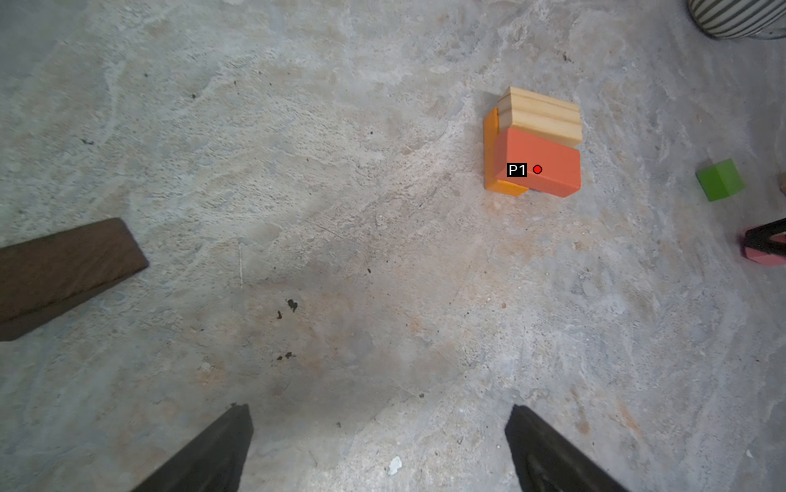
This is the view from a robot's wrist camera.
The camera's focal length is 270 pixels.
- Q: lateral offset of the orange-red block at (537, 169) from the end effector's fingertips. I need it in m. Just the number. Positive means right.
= 0.109
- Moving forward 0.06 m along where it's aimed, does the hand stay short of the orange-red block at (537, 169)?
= Yes
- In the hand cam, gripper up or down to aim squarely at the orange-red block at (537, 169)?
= up
